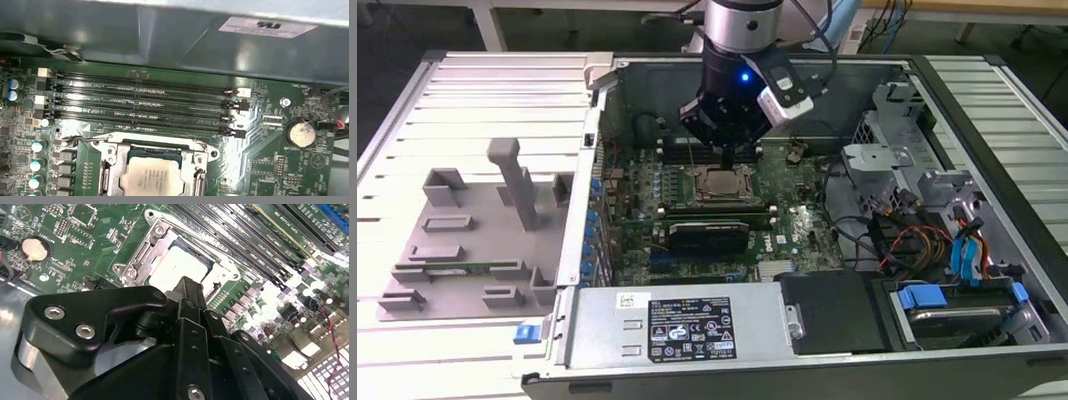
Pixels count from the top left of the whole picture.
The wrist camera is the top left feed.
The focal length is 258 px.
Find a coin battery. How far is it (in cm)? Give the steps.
Position in the image: (300, 133)
Edges: (286, 125), (314, 139)
Size in the image = sqrt((314 - 286)**2 + (139 - 125)**2) = 31 px
True size ~ 2.4 cm
Depth = focal length * true size / size in the image = 258 * 2.4 / 31 = 20.0 cm
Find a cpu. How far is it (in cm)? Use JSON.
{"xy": [151, 177], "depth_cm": 20.1}
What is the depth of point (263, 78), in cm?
20.5
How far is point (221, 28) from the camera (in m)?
0.102
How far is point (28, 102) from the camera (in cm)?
20.8
